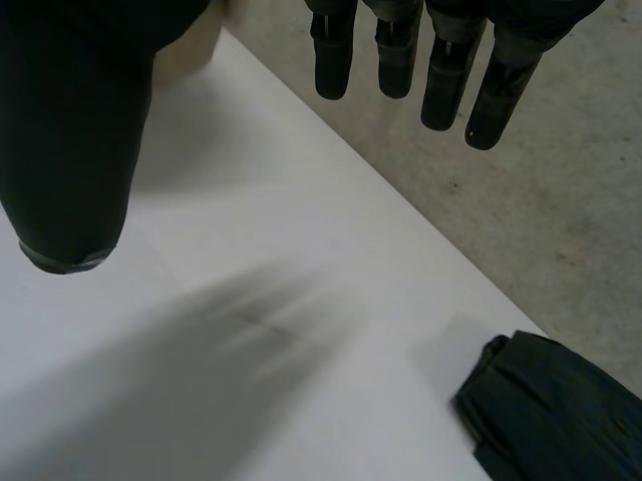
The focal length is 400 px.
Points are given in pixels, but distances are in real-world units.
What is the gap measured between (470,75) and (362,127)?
0.670 ft

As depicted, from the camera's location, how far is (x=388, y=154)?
2.397 ft

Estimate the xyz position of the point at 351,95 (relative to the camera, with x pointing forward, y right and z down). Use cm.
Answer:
(74.4, 6.4, -26.7)

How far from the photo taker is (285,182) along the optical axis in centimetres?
45.6

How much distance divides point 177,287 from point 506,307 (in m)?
0.545

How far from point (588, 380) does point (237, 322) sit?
0.351 metres

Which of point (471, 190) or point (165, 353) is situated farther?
point (471, 190)

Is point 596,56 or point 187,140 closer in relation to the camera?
point 187,140

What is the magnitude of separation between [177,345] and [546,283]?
0.616 metres

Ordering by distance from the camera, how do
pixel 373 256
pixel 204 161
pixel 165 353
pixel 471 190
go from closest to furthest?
pixel 165 353
pixel 204 161
pixel 373 256
pixel 471 190

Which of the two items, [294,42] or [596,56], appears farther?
[294,42]

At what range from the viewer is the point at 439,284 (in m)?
0.517

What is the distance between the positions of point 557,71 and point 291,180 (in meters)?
0.442

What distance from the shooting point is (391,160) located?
0.729 m

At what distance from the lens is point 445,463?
0.917ft

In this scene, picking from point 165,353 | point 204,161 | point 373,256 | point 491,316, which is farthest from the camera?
point 491,316

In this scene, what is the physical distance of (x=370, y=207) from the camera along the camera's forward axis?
572mm

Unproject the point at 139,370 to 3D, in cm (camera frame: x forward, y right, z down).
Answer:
(19.9, -9.0, 6.7)

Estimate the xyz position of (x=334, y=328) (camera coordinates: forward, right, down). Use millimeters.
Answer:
(316, 14, 73)

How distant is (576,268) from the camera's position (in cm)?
61.5

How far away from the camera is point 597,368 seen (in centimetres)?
41.7

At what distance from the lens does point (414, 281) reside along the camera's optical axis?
1.562 ft

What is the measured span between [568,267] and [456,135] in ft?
0.905
